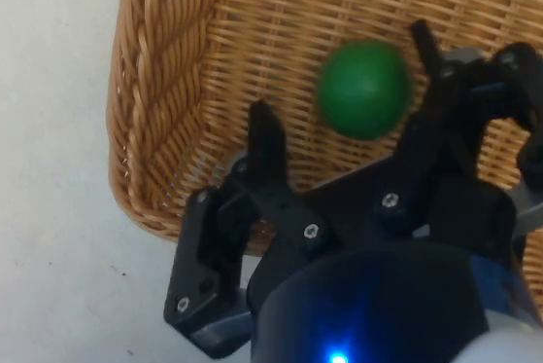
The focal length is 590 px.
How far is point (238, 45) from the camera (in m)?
0.285
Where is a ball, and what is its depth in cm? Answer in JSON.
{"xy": [363, 88], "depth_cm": 25.7}
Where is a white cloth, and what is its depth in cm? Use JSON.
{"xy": [28, 113], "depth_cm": 31.3}
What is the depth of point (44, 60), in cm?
29.9
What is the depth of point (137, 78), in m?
0.242
